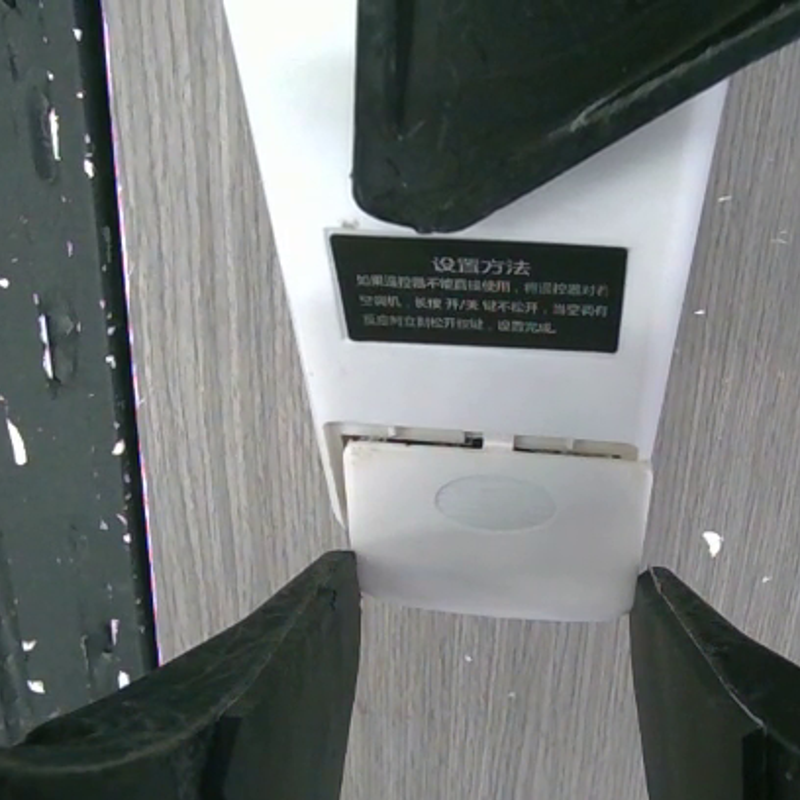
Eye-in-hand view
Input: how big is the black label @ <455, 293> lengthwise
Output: My estimate is 36 mm.
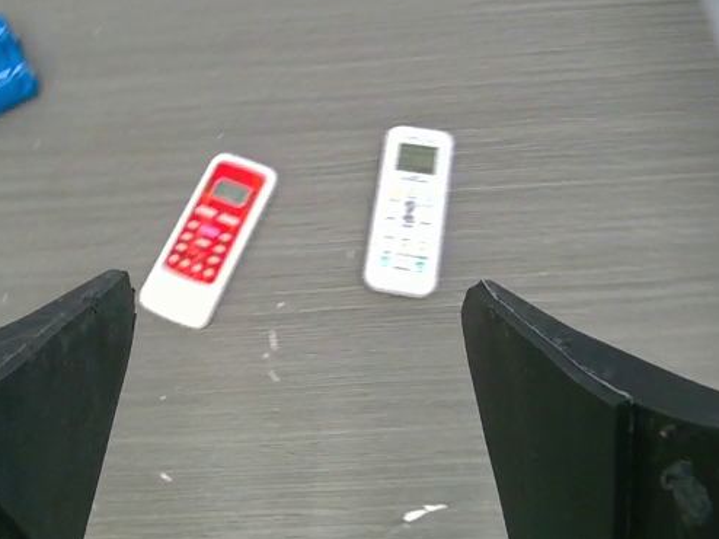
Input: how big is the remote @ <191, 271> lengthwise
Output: My estimate is 137 mm.
